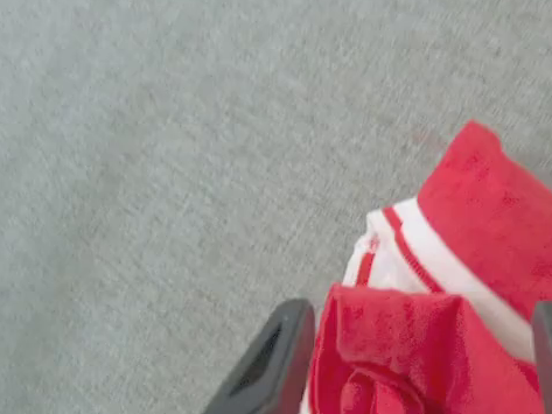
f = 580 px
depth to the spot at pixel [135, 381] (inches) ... 8.5
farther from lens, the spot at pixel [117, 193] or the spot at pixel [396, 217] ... spot at pixel [117, 193]
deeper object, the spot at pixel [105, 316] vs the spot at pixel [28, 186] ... spot at pixel [28, 186]
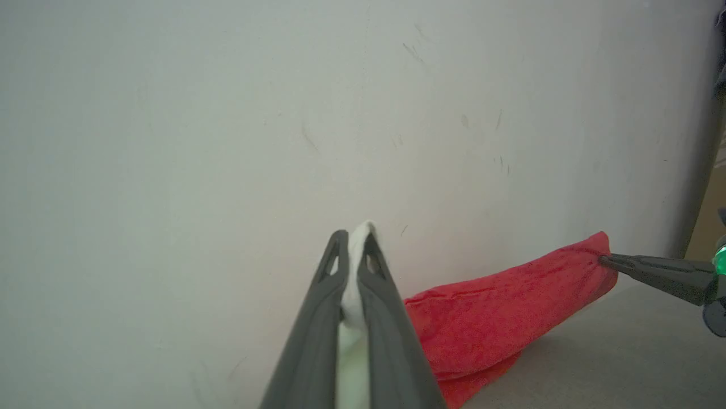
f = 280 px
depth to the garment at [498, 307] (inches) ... 10.6
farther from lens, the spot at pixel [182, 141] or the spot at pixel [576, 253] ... spot at pixel [576, 253]
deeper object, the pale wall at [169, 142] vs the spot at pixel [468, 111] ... spot at pixel [468, 111]
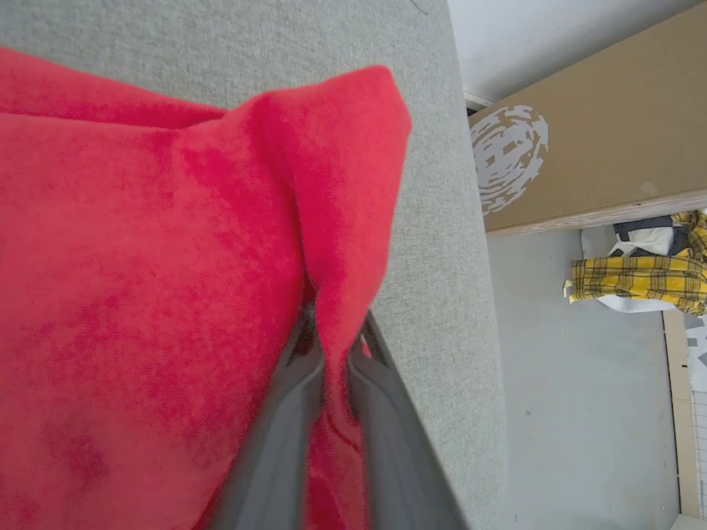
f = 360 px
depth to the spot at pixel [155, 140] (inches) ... 3.9
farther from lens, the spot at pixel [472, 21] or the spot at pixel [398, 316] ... spot at pixel [472, 21]
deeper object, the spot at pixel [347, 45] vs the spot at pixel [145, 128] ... spot at pixel [347, 45]
